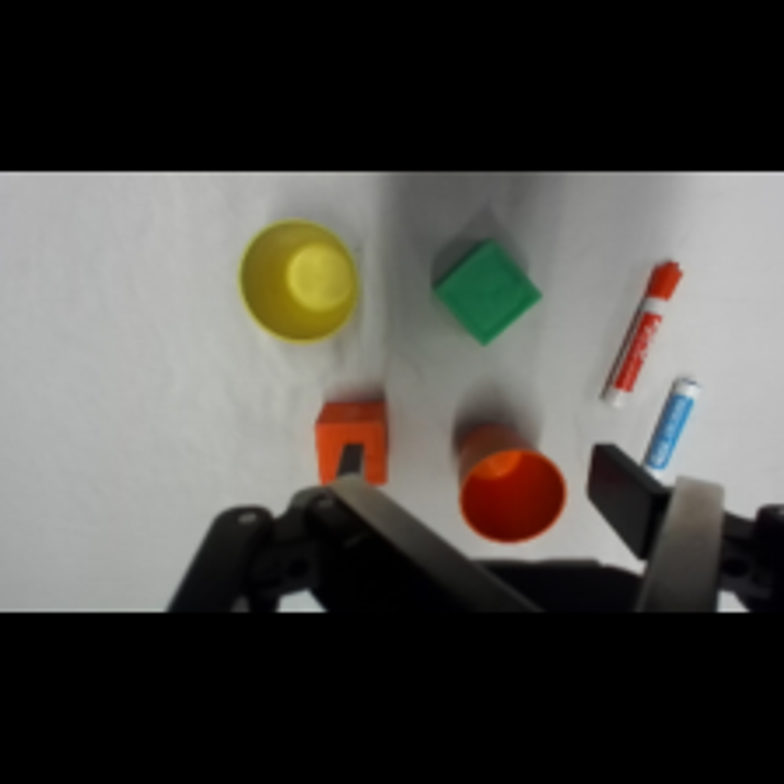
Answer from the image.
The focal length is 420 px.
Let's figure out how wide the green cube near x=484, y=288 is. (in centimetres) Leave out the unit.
5.4

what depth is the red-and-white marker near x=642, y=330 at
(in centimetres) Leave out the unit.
35.0

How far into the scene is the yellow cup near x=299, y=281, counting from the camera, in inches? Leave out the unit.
13.9

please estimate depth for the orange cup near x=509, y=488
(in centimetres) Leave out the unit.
38.6

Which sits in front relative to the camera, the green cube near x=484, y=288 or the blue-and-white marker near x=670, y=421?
green cube

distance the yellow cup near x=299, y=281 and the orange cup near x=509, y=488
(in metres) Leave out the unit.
0.259

